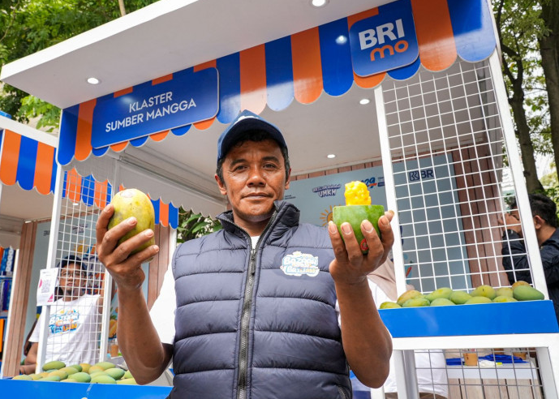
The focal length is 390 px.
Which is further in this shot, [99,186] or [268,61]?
[99,186]

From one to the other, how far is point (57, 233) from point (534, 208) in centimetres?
470

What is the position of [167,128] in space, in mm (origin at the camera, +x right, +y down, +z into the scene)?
(-1052, -667, 3647)

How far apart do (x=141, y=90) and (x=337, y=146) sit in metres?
2.62

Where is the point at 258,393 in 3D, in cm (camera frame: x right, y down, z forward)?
(-6, 59, 117)

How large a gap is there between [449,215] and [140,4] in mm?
6415

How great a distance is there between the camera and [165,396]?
2.14 m

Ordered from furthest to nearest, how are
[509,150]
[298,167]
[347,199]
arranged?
[298,167] > [509,150] > [347,199]

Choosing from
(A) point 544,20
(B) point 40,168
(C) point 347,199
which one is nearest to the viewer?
(C) point 347,199

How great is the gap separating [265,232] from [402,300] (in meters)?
1.18

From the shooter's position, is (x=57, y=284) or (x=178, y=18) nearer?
(x=178, y=18)

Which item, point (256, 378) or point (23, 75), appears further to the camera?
point (23, 75)

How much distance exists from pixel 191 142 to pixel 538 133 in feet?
32.7

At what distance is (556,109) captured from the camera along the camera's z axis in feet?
23.4

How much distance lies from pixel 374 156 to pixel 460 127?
1182mm

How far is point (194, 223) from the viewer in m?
7.63

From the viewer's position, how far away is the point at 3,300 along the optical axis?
8.19 m

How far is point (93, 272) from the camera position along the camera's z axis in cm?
443

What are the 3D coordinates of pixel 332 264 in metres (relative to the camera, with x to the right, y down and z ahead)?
(0.14, 0.17, 1.01)

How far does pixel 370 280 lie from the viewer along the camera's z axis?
3.06 meters

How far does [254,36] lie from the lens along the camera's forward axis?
10.9 ft

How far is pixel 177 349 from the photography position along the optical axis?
1.36 metres

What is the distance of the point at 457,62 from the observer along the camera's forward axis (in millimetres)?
3162
